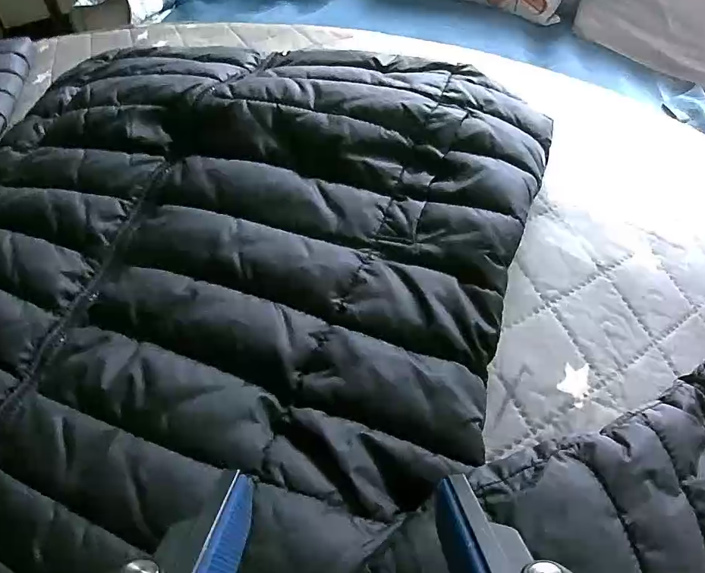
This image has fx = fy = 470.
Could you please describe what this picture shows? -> A dark, puffy quilted garment is spread out on a pale quilted cover, with the two blue-lined jaws of a gripper at the bottom edge.
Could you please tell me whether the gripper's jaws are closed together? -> No, there is a gap between the two jaws.
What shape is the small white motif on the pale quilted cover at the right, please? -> A star
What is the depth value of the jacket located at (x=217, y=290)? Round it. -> 0.22 m
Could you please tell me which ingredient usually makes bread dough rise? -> Yeast
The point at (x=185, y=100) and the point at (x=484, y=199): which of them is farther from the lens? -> the point at (x=185, y=100)
